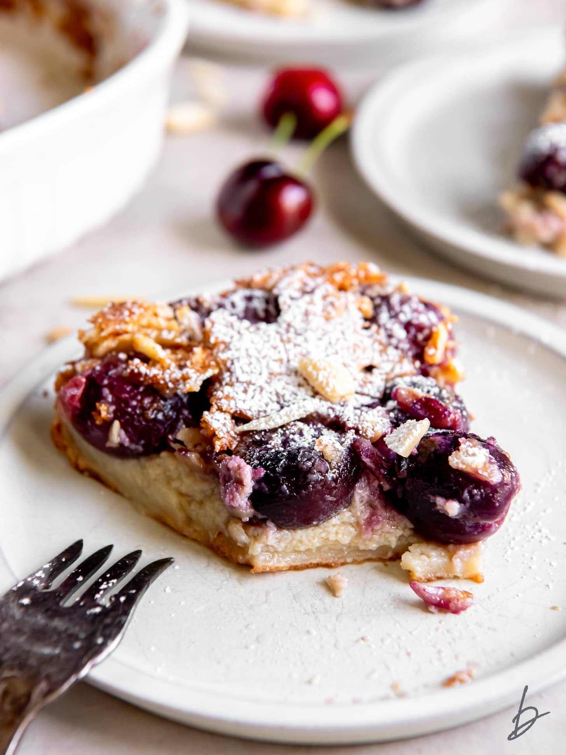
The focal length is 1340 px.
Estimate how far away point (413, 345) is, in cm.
24.7
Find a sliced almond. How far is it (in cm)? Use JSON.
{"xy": [282, 416], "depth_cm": 22.7}
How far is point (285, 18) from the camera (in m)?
0.409
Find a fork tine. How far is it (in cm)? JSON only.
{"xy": [110, 578], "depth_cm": 21.8}
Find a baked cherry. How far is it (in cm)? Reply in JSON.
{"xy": [445, 485], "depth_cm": 21.7}
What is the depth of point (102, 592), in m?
0.215
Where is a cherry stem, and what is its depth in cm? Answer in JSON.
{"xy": [324, 142], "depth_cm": 36.2}
